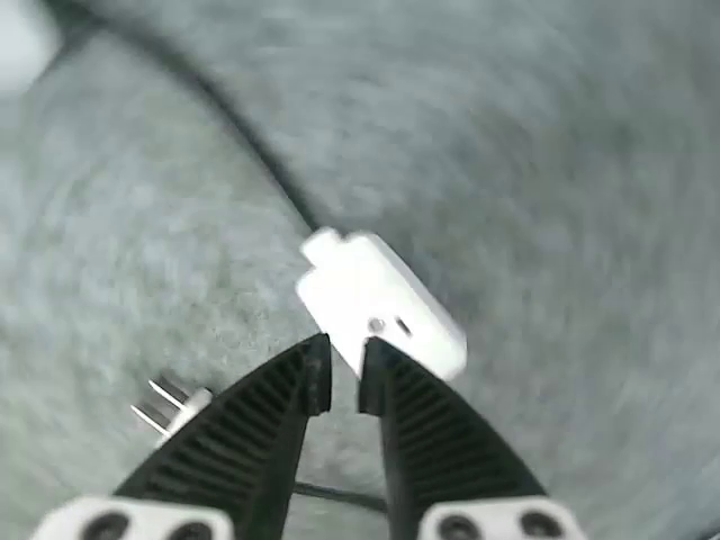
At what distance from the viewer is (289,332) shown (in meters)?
0.181

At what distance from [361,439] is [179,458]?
12.3 cm

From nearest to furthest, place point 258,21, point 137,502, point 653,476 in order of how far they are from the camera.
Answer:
point 137,502 → point 258,21 → point 653,476

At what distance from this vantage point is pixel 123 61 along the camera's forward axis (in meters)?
0.147

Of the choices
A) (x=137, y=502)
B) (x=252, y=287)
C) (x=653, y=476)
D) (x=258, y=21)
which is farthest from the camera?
(x=653, y=476)

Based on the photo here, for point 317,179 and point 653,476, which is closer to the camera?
point 317,179

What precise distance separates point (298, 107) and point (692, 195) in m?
0.130

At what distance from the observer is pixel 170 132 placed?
0.509 ft

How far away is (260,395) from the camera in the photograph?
0.104m

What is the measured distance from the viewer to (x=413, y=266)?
0.568 ft

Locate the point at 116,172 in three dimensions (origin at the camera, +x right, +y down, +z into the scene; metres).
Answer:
(-0.074, -0.028, 0.159)

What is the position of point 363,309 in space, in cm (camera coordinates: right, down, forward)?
(0.3, 1.4, 15.4)

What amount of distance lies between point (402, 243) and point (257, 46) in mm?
74

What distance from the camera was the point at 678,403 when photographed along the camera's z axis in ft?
0.651

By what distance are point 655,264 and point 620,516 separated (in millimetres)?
117

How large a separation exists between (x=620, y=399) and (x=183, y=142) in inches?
7.18

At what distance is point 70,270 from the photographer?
0.171 meters

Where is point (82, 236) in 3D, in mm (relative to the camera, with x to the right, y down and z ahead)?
(-88, -9, 167)

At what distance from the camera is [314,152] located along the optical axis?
159mm

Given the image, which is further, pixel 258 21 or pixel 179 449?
pixel 258 21

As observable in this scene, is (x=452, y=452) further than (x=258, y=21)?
No

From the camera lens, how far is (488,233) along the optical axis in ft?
0.556

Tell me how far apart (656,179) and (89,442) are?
8.77 inches
